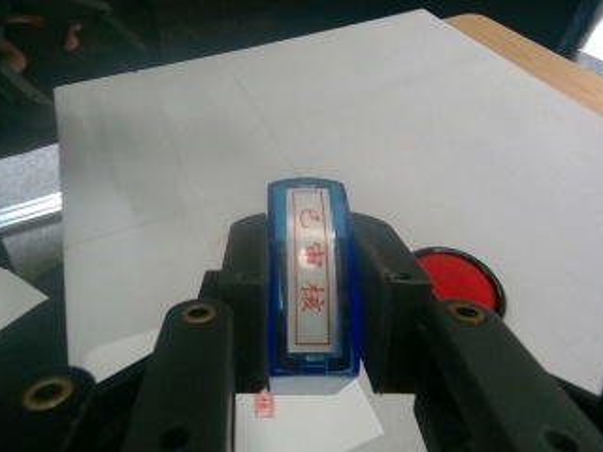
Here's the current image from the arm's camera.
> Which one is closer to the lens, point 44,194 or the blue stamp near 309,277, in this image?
the blue stamp near 309,277
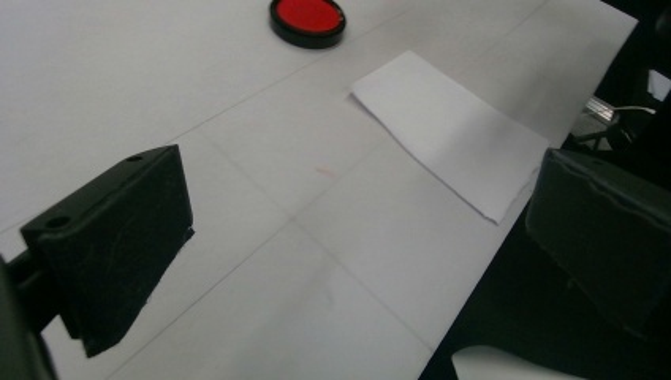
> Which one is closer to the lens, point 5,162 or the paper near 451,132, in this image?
point 5,162
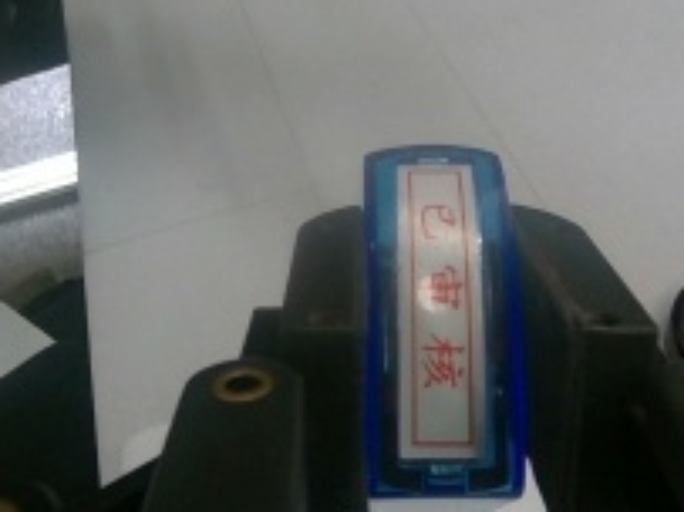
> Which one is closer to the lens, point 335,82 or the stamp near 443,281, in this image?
the stamp near 443,281
